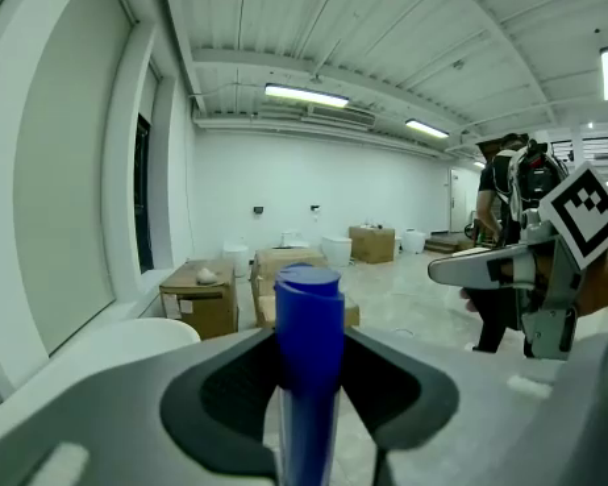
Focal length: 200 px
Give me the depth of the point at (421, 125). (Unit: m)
It's about 2.777 m away.
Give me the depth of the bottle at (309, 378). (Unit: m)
It's about 0.082 m away.
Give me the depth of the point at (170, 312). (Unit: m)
It's about 1.126 m away.
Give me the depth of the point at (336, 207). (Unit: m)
It's about 3.874 m away.
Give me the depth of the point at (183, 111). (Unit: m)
It's about 2.039 m away.
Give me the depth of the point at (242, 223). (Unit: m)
It's about 3.358 m away.
